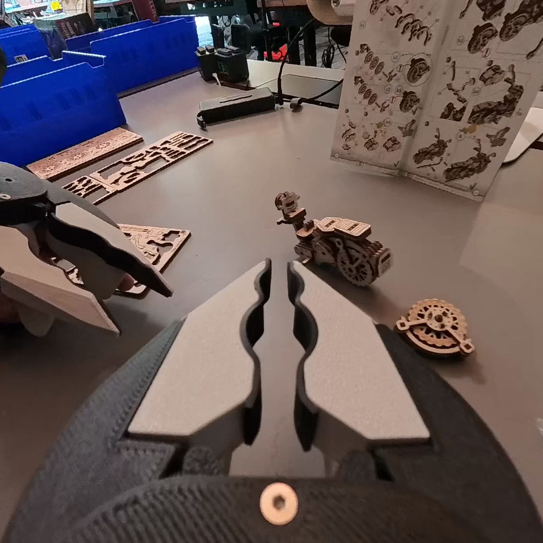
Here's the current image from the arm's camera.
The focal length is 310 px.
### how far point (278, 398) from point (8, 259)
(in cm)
Approx. 16.9 cm

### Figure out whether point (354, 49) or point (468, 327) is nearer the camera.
Point (468, 327)

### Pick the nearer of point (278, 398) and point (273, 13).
Point (278, 398)

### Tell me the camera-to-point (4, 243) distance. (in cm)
Approx. 18.1 cm

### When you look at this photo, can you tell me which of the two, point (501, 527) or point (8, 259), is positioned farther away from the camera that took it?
Point (8, 259)

